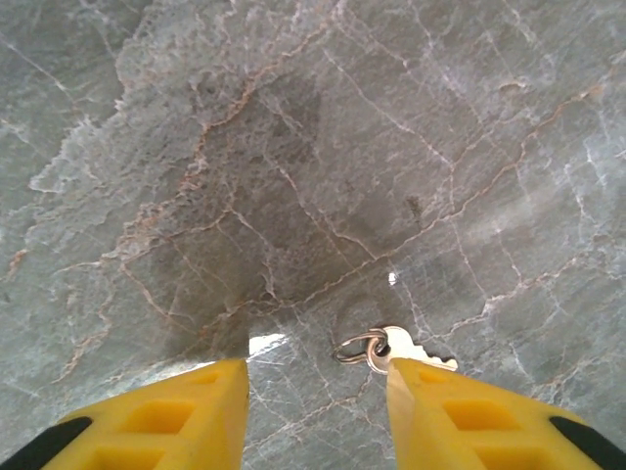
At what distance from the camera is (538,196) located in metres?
0.10

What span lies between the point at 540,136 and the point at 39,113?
4.65 inches

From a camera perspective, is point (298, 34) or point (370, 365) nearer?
point (298, 34)

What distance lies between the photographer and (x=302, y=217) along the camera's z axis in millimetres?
95

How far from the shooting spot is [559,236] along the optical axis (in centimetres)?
10.8

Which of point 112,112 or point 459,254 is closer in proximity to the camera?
point 112,112

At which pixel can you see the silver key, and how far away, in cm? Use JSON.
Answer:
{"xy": [416, 349], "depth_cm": 10.9}

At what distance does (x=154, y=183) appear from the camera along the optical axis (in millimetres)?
87

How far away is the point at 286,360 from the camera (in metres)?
0.10

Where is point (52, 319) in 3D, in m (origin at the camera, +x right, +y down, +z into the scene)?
(-0.064, 0.021, 0.092)

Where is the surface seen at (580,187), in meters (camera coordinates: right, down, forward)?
(0.073, -0.012, 0.104)

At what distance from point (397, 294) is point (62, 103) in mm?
91

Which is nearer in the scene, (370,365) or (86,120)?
(86,120)

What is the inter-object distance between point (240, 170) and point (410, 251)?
48 mm

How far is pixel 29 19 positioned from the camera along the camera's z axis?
0.07 meters

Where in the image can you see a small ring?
(356, 347)

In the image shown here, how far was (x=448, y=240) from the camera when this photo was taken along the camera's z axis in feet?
0.34

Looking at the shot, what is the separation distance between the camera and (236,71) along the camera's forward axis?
84mm
